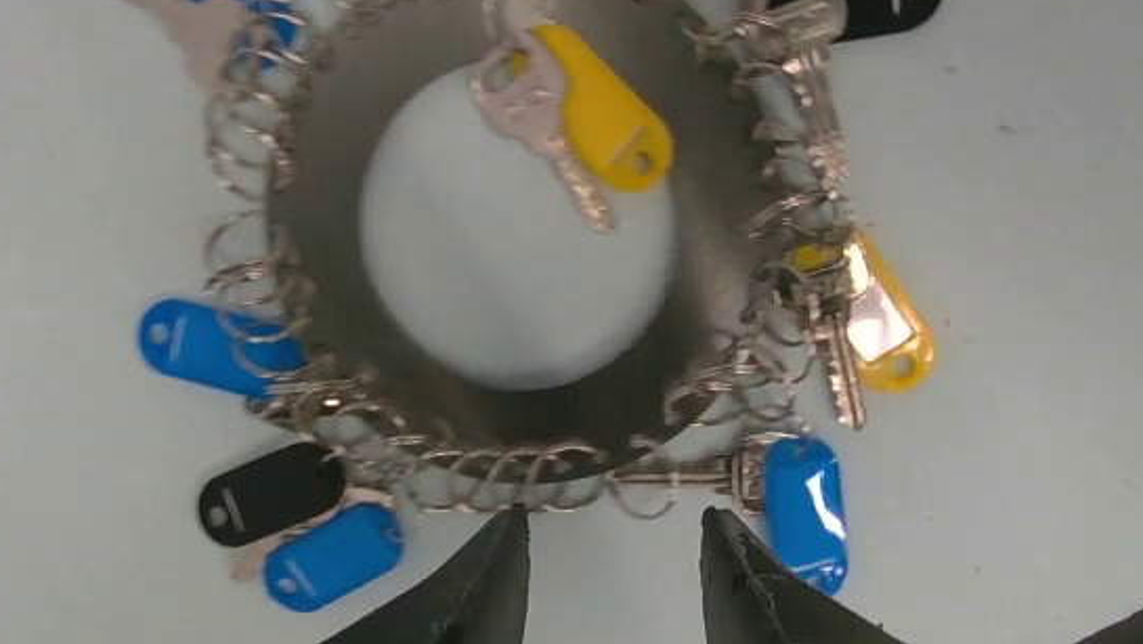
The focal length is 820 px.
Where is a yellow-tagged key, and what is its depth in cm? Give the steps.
Pixel: (617, 135)
Endpoints: (564, 136), (622, 81)
Span in pixels = √((622 - 564)² + (136 - 81)²) = 80 px
Real span ≈ 2.0 cm
Depth = focal length · real span / span in pixels = 820 · 2.0 / 80 = 20.5 cm
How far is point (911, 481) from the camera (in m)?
0.23
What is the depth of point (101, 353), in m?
0.24
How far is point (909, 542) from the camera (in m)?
0.23
